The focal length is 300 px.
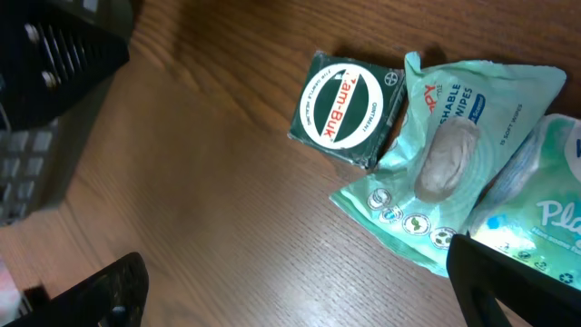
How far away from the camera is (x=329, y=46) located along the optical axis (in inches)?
8.81

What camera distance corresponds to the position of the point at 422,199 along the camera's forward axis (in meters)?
0.15

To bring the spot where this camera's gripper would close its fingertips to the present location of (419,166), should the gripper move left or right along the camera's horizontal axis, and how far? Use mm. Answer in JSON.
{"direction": "right", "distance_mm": 71}

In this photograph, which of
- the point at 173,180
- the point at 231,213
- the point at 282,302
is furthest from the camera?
the point at 173,180

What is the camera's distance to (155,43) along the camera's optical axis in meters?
0.33

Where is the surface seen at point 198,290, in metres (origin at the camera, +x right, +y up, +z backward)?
(-0.086, -0.123, -0.283)

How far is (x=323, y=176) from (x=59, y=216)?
420 millimetres

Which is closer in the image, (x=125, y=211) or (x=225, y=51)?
(x=225, y=51)

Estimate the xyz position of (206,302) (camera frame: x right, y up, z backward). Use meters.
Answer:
(-0.077, -0.133, -0.277)

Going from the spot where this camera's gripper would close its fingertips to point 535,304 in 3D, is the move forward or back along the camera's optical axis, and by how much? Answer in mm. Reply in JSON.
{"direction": "back", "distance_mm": 33}

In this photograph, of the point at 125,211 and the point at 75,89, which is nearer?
the point at 75,89

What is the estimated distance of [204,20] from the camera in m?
0.29

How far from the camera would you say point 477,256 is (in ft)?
0.26

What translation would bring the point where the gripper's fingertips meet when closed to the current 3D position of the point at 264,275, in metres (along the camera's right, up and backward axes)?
(-0.019, -0.060, -0.151)

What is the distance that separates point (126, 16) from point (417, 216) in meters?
0.38

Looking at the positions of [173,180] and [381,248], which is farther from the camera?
[173,180]

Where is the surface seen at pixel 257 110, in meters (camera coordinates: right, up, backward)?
(-0.026, 0.045, -0.255)

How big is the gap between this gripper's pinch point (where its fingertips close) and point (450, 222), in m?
0.10

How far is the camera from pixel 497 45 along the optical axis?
17.1 cm

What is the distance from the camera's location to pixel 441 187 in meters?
0.15

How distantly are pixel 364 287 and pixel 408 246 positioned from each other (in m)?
0.06

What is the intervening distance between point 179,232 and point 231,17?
215 millimetres

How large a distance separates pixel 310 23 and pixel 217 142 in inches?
5.18

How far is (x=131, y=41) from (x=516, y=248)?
0.41 meters

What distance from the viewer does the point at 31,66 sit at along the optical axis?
13.5 centimetres

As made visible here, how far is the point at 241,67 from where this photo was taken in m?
0.27

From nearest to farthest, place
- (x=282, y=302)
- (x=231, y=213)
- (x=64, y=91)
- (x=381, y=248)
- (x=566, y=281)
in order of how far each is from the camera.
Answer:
(x=566, y=281) → (x=64, y=91) → (x=381, y=248) → (x=282, y=302) → (x=231, y=213)
